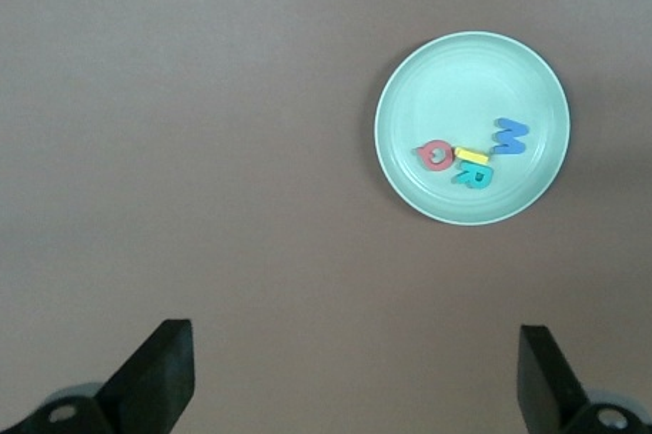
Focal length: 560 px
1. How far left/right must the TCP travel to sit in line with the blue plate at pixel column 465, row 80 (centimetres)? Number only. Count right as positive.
+8.6
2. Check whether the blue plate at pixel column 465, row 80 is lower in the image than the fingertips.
no
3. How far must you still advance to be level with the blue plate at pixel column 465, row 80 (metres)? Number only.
0.421
